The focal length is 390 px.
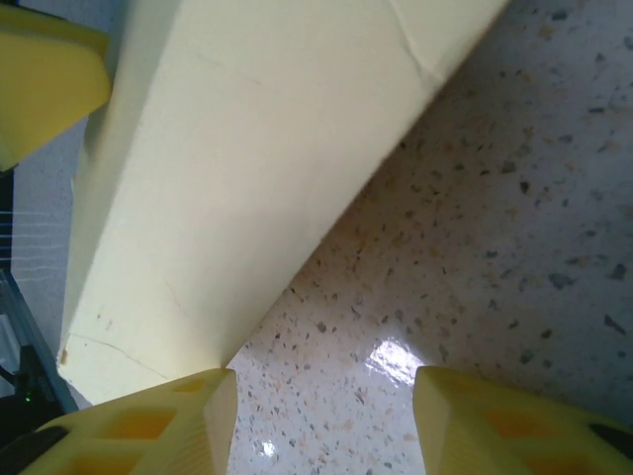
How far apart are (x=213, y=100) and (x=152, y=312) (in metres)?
0.055

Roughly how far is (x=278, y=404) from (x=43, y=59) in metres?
0.129

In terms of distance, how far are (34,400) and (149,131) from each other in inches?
16.90

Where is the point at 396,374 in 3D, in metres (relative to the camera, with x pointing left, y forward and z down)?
(-0.022, 0.107, 0.037)

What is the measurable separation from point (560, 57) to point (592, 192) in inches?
1.13

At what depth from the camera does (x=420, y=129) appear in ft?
0.331

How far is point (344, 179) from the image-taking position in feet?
0.224

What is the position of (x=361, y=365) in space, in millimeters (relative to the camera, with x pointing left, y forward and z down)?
(-13, 116, 37)

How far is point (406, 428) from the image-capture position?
0.105m

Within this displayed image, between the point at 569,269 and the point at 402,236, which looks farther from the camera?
the point at 402,236

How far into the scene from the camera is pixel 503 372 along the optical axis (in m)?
0.088

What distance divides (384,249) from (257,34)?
2.61 inches

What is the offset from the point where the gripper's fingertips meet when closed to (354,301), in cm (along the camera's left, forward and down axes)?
(-1.0, 2.4, -1.7)

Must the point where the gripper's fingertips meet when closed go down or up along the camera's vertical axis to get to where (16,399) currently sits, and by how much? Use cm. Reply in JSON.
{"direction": "down", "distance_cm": 11.9}

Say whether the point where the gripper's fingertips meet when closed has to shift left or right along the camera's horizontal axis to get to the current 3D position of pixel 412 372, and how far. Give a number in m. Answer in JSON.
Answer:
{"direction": "right", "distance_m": 0.024}

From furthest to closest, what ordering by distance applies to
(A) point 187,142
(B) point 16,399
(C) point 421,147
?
1. (B) point 16,399
2. (C) point 421,147
3. (A) point 187,142

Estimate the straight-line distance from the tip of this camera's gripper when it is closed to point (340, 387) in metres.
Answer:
0.031

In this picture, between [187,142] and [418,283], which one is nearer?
[187,142]

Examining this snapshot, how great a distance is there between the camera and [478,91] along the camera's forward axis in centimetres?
9.0

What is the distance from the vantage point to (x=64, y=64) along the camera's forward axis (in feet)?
0.347

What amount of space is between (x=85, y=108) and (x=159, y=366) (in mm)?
78

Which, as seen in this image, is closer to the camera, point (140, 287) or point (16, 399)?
point (140, 287)

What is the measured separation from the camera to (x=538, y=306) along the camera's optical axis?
0.271ft

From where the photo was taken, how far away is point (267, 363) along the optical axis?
0.480 feet

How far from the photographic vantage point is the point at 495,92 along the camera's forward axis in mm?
88

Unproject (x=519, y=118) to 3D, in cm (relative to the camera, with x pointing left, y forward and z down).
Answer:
(-4.4, 8.4, -2.7)

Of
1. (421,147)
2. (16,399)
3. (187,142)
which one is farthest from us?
(16,399)
